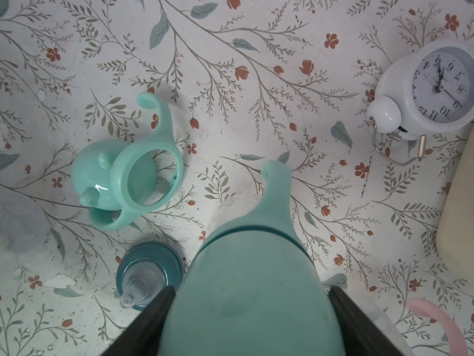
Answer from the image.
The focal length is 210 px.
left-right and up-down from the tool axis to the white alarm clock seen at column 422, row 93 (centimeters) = 16.6 right and 7.0 up
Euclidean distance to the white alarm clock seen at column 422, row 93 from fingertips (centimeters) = 23.8
